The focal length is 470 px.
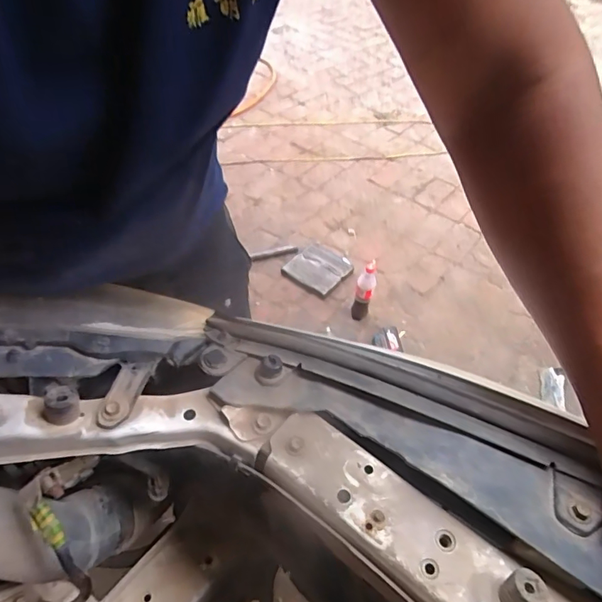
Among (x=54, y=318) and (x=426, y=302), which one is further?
(x=426, y=302)

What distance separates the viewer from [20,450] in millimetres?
350

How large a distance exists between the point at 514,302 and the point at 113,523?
4.859 ft

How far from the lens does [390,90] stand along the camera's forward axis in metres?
2.58

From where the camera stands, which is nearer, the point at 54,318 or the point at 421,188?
the point at 54,318

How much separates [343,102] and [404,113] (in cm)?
33.6

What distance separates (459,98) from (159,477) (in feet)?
1.27

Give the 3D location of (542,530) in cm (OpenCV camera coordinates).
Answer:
(15.6, 14.8, 30.6)

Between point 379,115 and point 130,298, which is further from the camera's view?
point 379,115

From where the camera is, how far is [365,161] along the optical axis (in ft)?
7.08

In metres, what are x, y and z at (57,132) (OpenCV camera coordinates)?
(-0.129, -0.089, 0.251)

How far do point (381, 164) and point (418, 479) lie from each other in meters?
2.00

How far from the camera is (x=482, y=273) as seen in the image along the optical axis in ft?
5.61

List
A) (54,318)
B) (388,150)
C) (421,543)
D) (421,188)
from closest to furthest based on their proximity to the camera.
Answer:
(421,543), (54,318), (421,188), (388,150)

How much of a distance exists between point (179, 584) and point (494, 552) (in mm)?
327

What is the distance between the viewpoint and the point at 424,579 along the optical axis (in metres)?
0.30

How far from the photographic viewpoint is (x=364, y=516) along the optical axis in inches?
12.72

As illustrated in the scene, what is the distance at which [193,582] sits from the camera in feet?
1.59

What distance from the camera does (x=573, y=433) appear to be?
340mm

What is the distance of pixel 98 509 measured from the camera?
42.4cm

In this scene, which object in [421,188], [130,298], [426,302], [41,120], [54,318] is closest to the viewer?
[41,120]

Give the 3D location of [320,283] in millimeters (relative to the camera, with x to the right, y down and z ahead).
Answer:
(68, -64, 1694)

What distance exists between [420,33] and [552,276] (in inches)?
6.73
